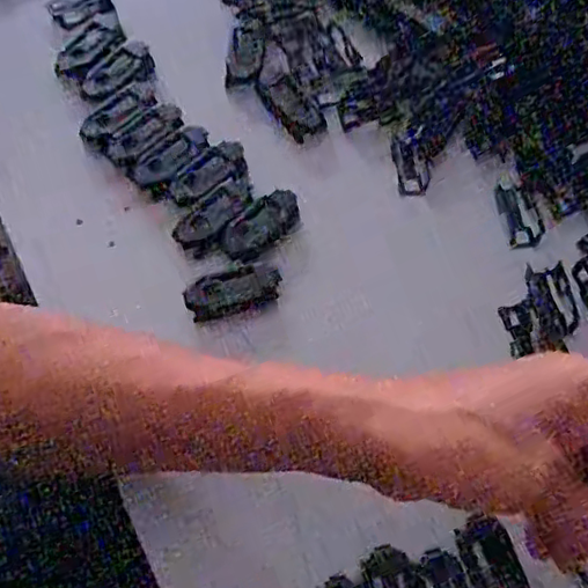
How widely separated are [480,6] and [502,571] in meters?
0.322

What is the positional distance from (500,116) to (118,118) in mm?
225

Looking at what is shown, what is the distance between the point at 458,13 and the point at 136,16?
0.671 feet

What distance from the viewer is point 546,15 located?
40.7 cm

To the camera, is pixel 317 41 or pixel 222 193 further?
pixel 317 41

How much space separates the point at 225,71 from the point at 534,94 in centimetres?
18.8

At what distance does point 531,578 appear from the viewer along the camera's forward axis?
303mm

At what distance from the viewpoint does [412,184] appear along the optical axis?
406 millimetres

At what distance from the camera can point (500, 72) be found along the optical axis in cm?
41.1

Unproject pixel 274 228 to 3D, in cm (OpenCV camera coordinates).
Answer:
(-1.1, -3.6, 38.2)

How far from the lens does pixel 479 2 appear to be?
1.393ft

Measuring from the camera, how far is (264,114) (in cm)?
41.3

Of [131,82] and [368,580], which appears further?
[131,82]

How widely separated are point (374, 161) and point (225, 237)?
102mm

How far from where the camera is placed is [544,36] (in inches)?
15.97

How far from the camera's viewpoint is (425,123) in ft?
1.355

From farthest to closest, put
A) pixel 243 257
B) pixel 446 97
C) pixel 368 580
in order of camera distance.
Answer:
pixel 446 97, pixel 243 257, pixel 368 580

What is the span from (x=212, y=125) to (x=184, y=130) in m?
0.017

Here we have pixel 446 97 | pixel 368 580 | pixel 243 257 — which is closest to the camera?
pixel 368 580

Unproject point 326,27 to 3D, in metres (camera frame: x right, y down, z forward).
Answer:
(0.021, -0.171, 0.443)

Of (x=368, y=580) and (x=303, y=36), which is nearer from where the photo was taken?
(x=368, y=580)

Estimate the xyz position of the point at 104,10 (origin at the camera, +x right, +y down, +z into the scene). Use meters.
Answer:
(-0.122, -0.182, 0.447)

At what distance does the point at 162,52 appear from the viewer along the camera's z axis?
0.431 m
